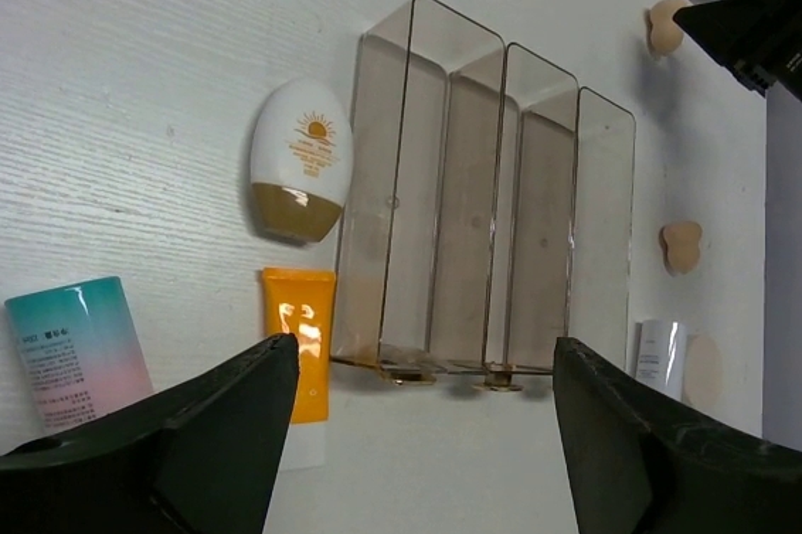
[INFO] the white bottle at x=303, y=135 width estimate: 6.0 centimetres
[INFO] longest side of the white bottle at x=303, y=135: 9.7 centimetres
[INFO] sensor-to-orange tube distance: 32.7 centimetres
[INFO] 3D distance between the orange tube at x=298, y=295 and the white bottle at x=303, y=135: 9.3 centimetres
